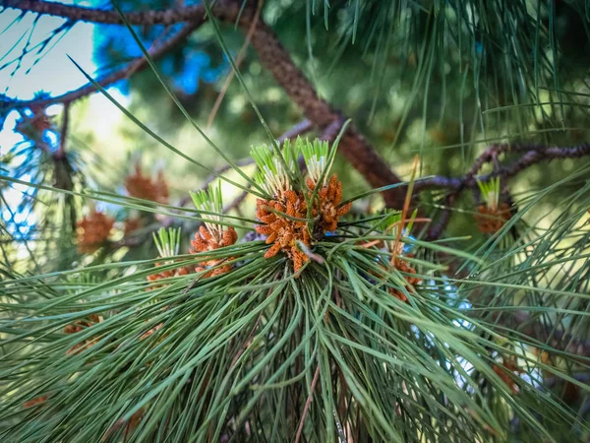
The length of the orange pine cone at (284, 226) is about 46 millimeters.
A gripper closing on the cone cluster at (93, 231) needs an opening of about 37 millimeters.
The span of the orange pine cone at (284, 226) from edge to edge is 30 millimeters.
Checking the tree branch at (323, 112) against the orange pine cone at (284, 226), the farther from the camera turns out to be the tree branch.
